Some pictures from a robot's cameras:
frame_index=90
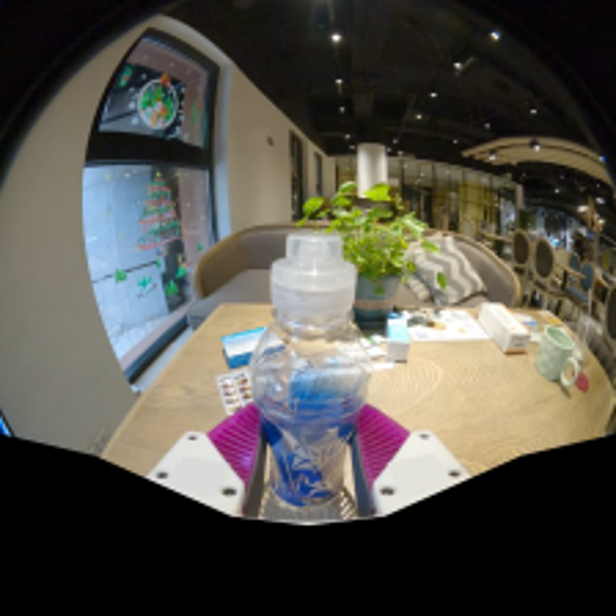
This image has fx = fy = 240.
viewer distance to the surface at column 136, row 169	77.3 centimetres
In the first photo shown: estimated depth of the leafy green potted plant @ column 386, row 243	42.4 centimetres
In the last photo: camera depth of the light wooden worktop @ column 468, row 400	28.8 centimetres
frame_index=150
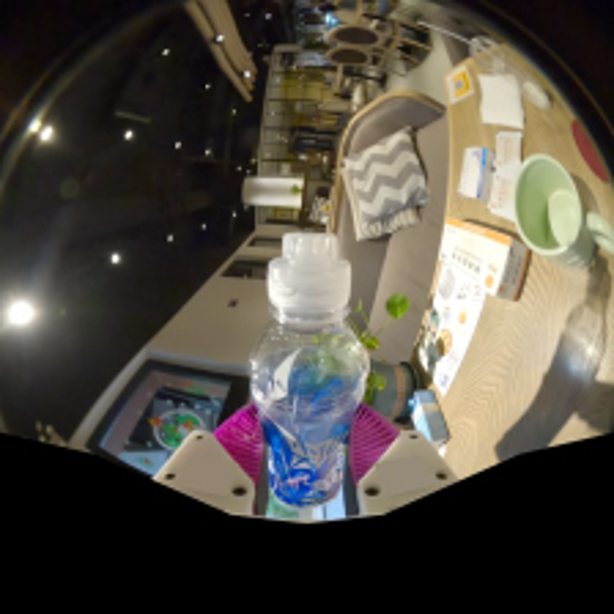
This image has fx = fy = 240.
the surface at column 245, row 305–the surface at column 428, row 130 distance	266.1 centimetres
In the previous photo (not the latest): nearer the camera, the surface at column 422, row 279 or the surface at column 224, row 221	The surface at column 422, row 279
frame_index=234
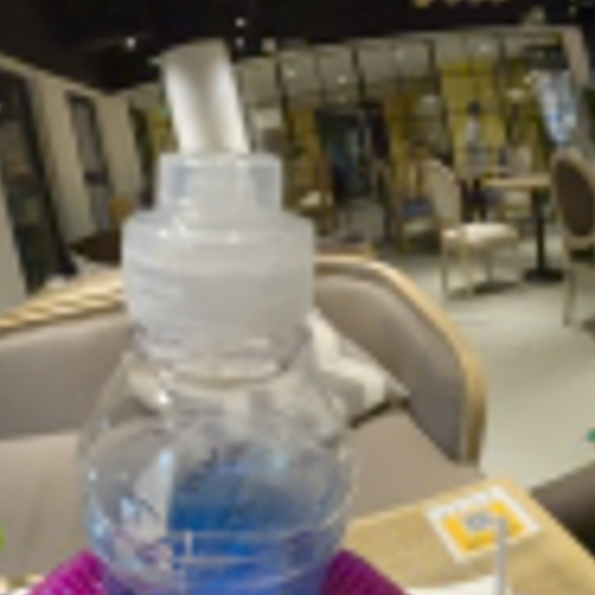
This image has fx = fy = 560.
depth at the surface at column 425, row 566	49.8 centimetres
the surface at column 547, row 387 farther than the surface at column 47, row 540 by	140.4 centimetres
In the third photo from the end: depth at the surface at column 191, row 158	118.8 centimetres
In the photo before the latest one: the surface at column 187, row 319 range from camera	245.4 centimetres
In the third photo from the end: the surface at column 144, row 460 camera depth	19.6 centimetres
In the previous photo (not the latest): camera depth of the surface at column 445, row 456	30.2 centimetres
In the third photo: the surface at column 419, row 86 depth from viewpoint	610.3 centimetres
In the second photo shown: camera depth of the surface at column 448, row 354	37.6 centimetres
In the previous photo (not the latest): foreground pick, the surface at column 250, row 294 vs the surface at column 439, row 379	The surface at column 439, row 379
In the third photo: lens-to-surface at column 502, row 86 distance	619.1 centimetres
